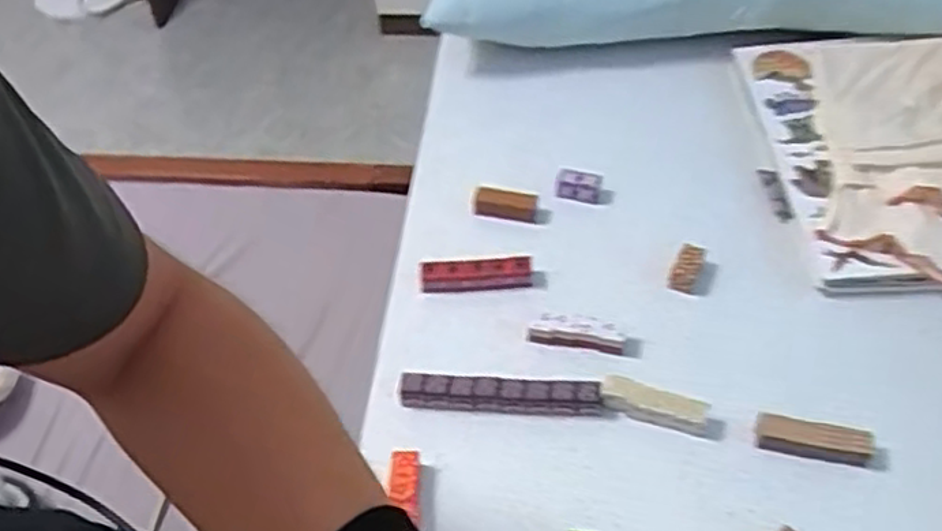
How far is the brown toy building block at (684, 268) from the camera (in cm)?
75.4
